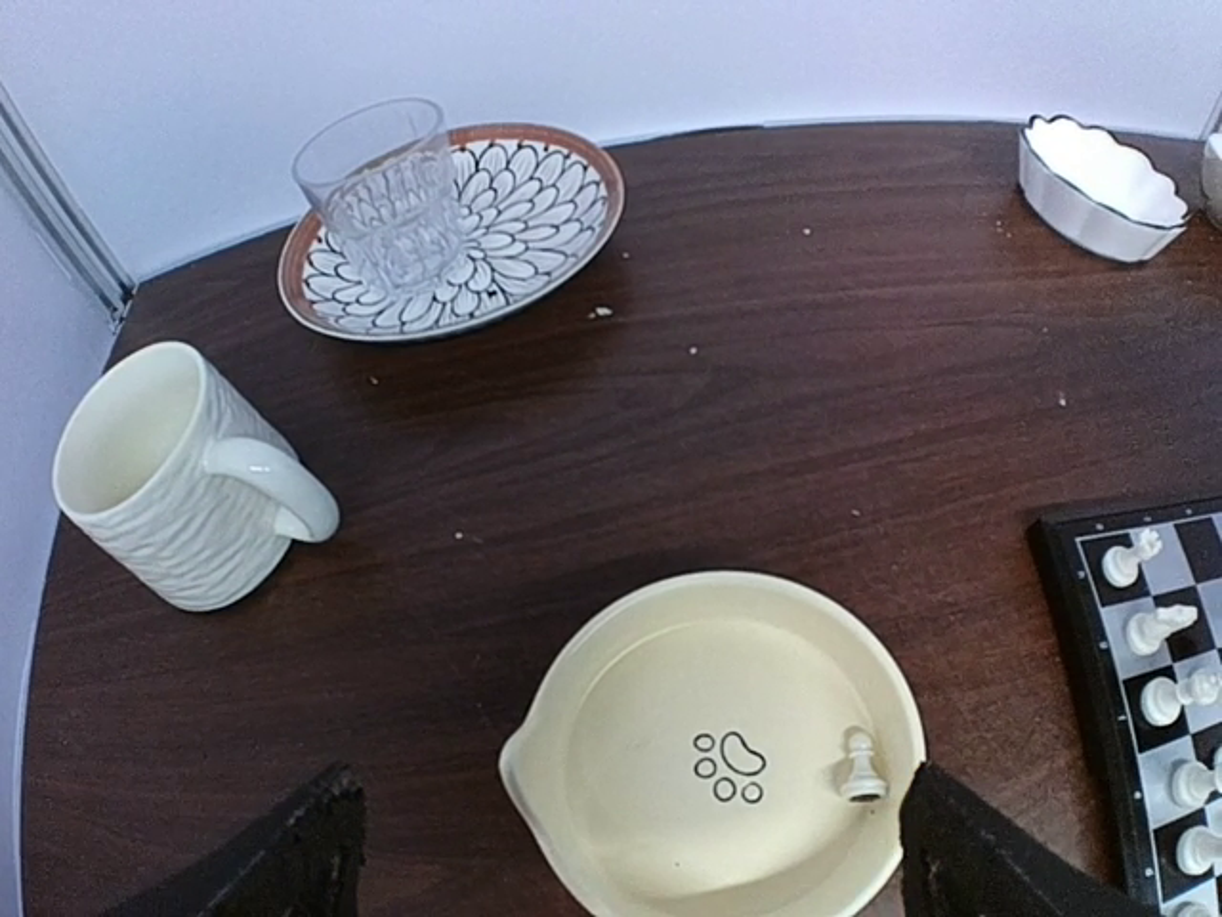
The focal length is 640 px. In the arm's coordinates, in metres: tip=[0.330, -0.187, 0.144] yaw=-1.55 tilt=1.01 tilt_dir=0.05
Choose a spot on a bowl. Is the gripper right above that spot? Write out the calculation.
Bowl: at (676, 759)
Spot straight below the gripper: (653, 832)
Gap right in the picture ≈ 0.008 m
Gap up in the picture ≈ 0.026 m
Picture right, in the arm's axes = (cos(yaw), sin(yaw)) = (cos(-1.55), sin(-1.55)) = (0.021, -1.000)
Picture up, in the arm's axes = (-sin(yaw), cos(yaw)) = (1.000, 0.021)
Move = gap right × picture right + gap up × picture up = 0.008 × (0.021, -1.000) + 0.026 × (1.000, 0.021) = (0.026, -0.007) m
New position = tip + move = (0.330, -0.187) + (0.026, -0.007) = (0.356, -0.194) m
Distance to move = √(0.026² + (-0.007)²) = 0.027 m
Lined up (within 0.02 m)? 0.027 ≥ 0.02, so no
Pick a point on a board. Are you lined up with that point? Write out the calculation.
Board: at (1131, 753)
Spot straight below the gripper: (653, 832)
Gap right in the picture ≈ 0.186 m
Gap up in the picture ≈ 0.005 m
Picture right, in the arm's axes = (cos(yaw), sin(yaw)) = (cos(-1.55), sin(-1.55)) = (0.021, -1.000)
Picture up, in the arm's axes = (-sin(yaw), cos(yaw)) = (1.000, 0.021)
Move = gap right × picture right + gap up × picture up = 0.186 × (0.021, -1.000) + 0.005 × (1.000, 0.021) = (0.009, -0.186) m
New position = tip + move = (0.330, -0.187) + (0.009, -0.186) = (0.339, -0.373) m
Distance to move = √(0.009² + (-0.186)²) = 0.186 m
Lined up (within 0.02 m)? 0.186 ≥ 0.02, so no
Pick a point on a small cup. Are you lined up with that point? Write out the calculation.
Small cup: at (375, 172)
Spot straight below the gripper: (653, 832)
Gap right in the picture ≈ -0.128 m
Gap up in the picture ≈ 0.263 m
Picture right, in the arm's axes = (cos(yaw), sin(yaw)) = (cos(-1.55), sin(-1.55)) = (0.021, -1.000)
Picture up, in the arm's axes = (-sin(yaw), cos(yaw)) = (1.000, 0.021)
Move = gap right × picture right + gap up × picture up = -0.128 × (0.021, -1.000) + 0.263 × (1.000, 0.021) = (0.260, 0.134) m
New position = tip + move = (0.330, -0.187) + (0.260, 0.134) = (0.590, -0.053) m
Distance to move = √(0.260² + 0.134²) = 0.292 m
Lined up (within 0.02 m)? 0.292 ≥ 0.02, so no
